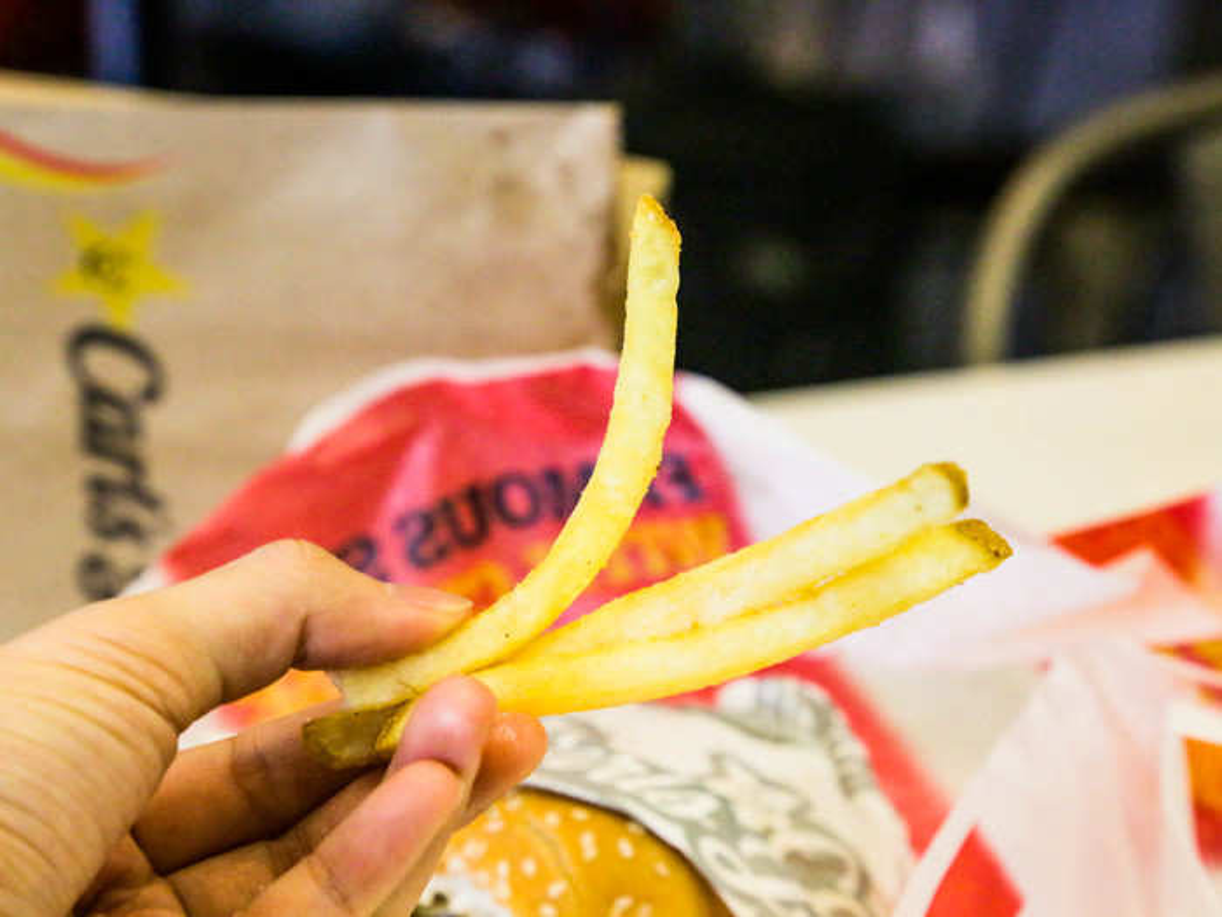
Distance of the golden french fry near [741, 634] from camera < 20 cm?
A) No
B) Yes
A) No
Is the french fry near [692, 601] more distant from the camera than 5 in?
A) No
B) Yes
B) Yes
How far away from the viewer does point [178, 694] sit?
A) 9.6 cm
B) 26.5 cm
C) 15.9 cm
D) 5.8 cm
B) 26.5 cm
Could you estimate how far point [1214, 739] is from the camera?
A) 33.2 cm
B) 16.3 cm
A) 33.2 cm
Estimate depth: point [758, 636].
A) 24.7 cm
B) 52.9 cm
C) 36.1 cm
A) 24.7 cm
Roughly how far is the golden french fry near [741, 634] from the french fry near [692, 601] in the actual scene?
1.0 cm
